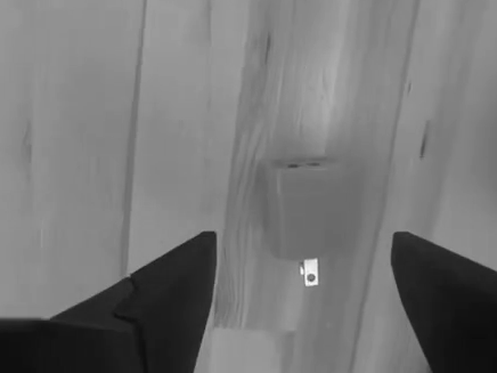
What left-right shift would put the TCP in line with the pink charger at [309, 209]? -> 0.5 centimeters right
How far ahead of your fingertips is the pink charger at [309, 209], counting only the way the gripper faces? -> ~4.0 centimeters
